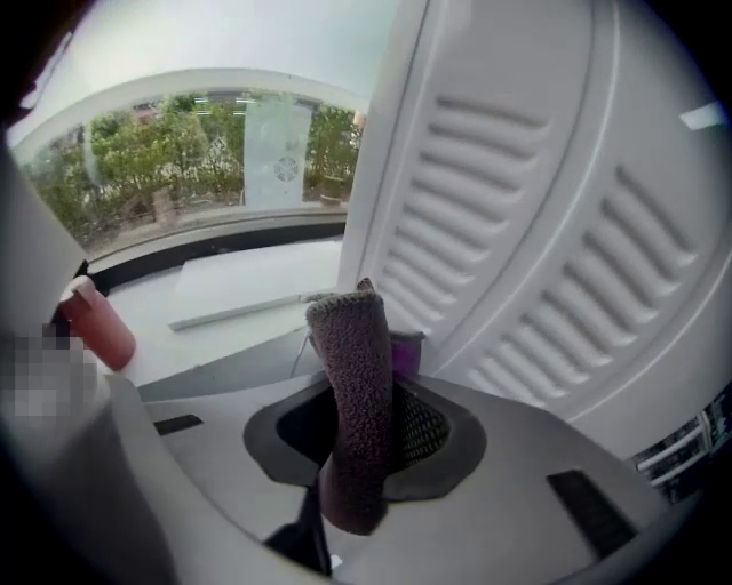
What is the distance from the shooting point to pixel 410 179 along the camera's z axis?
0.085 metres

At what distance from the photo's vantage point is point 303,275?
0.352 meters

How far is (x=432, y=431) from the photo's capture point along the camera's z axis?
0.199 feet

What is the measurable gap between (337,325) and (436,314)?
0.202ft

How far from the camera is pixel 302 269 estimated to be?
14.49 inches

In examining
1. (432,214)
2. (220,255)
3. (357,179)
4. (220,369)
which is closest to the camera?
(432,214)

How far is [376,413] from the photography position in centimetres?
7.4

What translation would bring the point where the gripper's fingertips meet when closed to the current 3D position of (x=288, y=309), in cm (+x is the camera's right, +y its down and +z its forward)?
(-13.4, -1.6, 18.8)

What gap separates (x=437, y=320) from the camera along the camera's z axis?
10.2 centimetres

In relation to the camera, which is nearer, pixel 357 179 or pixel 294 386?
pixel 294 386

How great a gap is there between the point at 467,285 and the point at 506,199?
4.5cm

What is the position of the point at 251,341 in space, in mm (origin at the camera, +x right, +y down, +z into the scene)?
(-184, 83, 237)

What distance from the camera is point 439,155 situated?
0.068m

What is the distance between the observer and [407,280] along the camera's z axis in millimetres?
111

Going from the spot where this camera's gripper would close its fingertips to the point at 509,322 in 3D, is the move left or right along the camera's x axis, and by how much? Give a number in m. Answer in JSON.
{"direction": "right", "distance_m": 0.077}

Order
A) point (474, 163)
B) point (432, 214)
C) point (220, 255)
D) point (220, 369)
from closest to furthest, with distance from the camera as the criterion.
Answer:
point (474, 163) → point (432, 214) → point (220, 369) → point (220, 255)

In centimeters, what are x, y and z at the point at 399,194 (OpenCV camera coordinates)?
(1.9, -5.5, 9.3)

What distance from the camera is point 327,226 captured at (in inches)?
19.85

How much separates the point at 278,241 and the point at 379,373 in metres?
0.451

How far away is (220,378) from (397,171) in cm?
36.0

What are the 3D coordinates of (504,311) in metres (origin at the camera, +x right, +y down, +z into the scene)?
(0.068, 0.011, 0.072)

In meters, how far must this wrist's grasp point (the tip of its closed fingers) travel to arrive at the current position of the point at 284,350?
0.228

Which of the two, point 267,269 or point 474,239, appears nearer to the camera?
point 474,239

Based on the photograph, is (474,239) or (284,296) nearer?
(474,239)

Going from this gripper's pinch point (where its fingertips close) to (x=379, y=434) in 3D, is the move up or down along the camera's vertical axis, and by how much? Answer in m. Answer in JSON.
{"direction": "down", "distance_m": 0.023}

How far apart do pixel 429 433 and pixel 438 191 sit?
0.116 metres

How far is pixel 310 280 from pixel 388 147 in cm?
30.1
